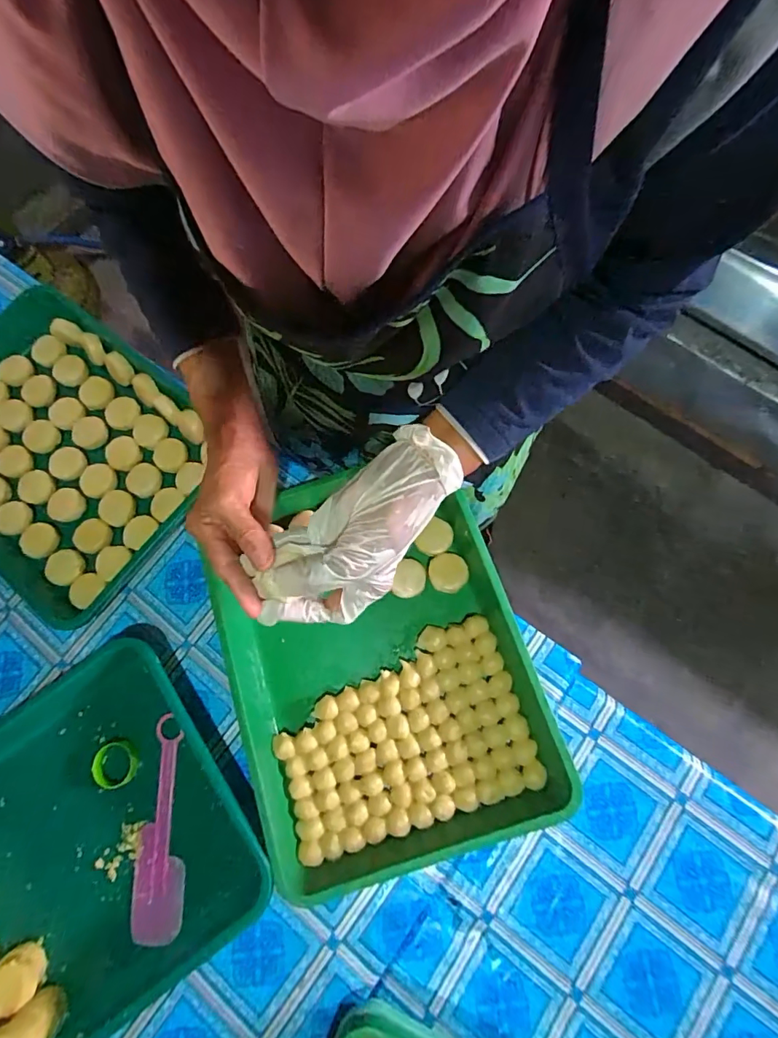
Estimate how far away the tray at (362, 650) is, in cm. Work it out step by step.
Endpoints: (207, 561), (300, 907)
True span ≈ 35.3 cm
Span in pixels = √((300 - 207)² + (907 - 561)²) = 358 px
Focal length ≈ 470 px
Depth = focal length · true span / span in pixels = 470 · 35.3 / 358 = 46.3 cm
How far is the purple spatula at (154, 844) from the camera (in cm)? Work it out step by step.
Endpoints: (171, 713), (153, 947)
True span ≈ 22.7 cm
Span in pixels = √((171 - 153)² + (947 - 713)²) = 235 px
Depth = focal length · true span / span in pixels = 470 · 22.7 / 235 = 45.4 cm
